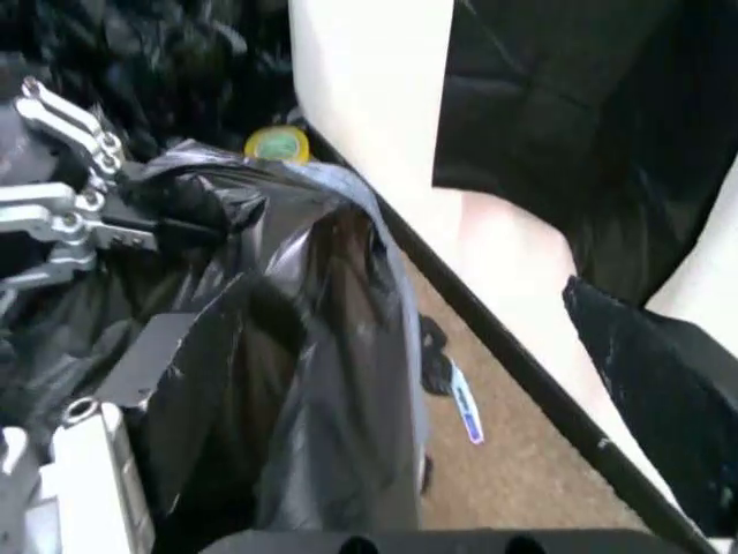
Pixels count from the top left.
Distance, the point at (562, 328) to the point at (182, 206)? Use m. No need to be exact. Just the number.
0.48
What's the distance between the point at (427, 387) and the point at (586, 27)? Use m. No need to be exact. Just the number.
0.40
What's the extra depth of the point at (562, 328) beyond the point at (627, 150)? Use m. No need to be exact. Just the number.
0.16
